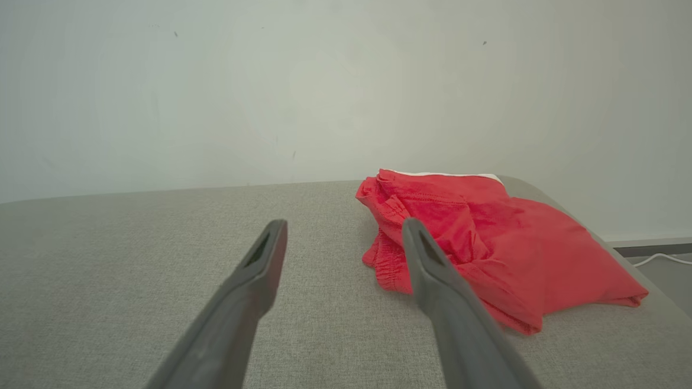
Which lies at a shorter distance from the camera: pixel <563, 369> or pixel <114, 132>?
Pixel <563, 369>
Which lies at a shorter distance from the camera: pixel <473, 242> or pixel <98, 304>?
Pixel <473, 242>
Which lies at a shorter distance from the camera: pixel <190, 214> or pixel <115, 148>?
Pixel <190, 214>
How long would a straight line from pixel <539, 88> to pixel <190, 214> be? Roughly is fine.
652 millimetres
